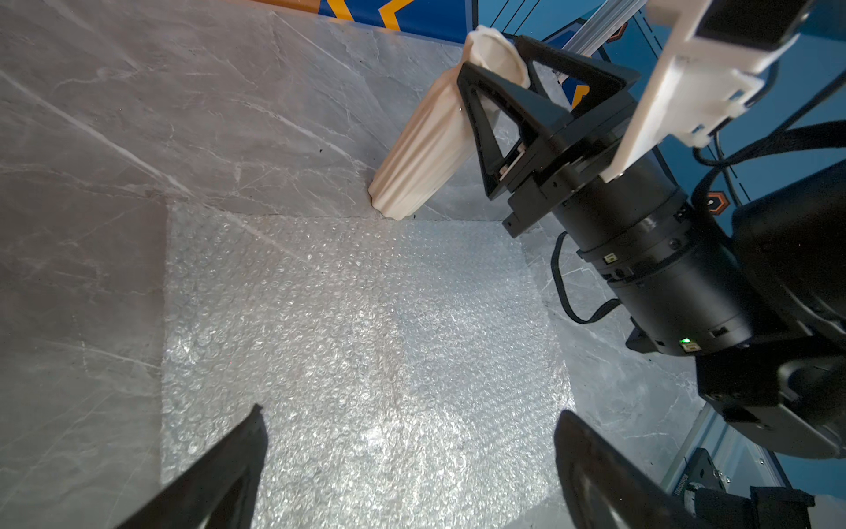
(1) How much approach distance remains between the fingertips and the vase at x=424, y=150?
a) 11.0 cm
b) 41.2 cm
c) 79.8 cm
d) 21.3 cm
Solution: d
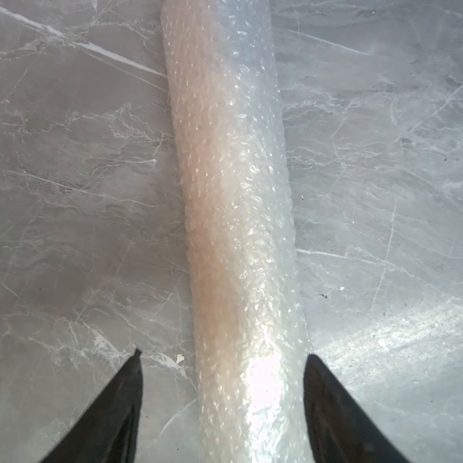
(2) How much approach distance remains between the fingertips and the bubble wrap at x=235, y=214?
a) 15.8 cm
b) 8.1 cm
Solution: b
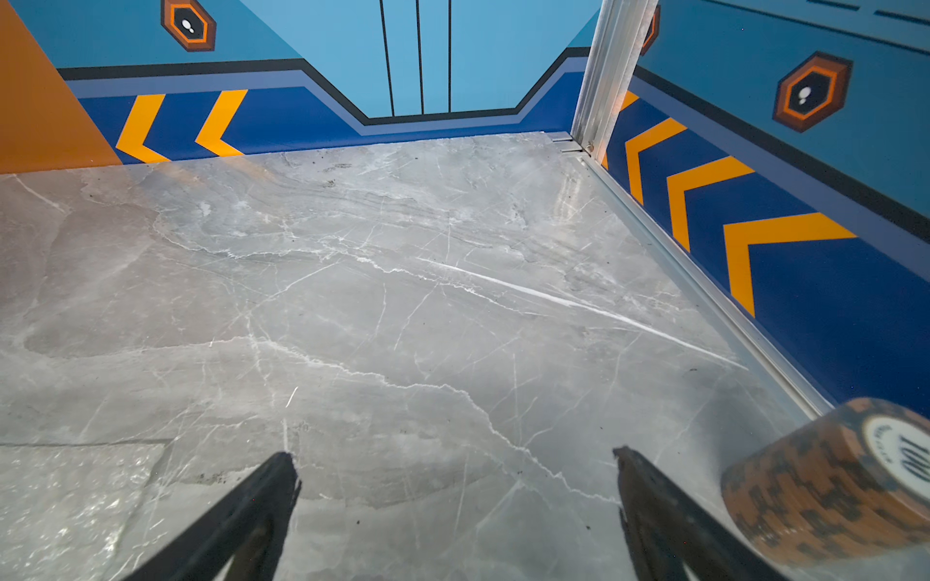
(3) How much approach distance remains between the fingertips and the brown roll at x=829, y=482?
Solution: 1.2 cm
